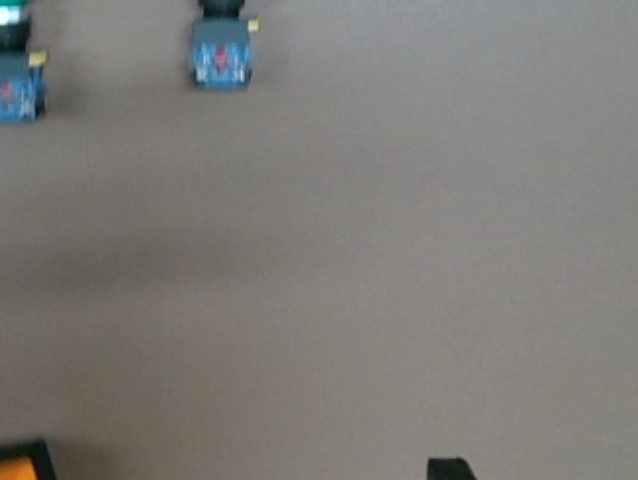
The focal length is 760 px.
Range to the point at (574, 416)? Roughly is fine.
Its depth is about 55 centimetres.

For this image, determine the depth of the point at (259, 479). Roughly is fine.
It's roughly 55 centimetres from the lens.

distance from camera to the point at (611, 326)? Roughly is fine.
Depth: 53 centimetres.

From this vantage point, how far off is the point at (370, 426)? Roughly is fine.
The point at (370, 426) sits about 54 centimetres away.

Is the point at (188, 341) farther from the camera than the point at (212, 55)?
yes

